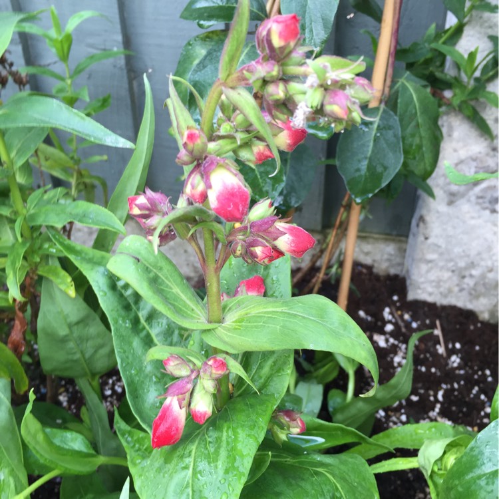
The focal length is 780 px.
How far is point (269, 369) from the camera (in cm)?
45.2
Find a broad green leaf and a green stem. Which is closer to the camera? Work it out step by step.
Broad green leaf: at (129, 331), depth ~ 43.9 cm
Green stem: at (211, 109), depth ~ 36.3 cm
Depths: 36.3 < 43.9
Answer: green stem
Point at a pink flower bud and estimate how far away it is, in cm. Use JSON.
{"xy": [225, 189], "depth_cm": 35.2}
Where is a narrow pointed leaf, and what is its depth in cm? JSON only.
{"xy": [131, 173], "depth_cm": 49.3}
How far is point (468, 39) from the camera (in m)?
0.616
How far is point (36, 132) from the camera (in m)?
0.487
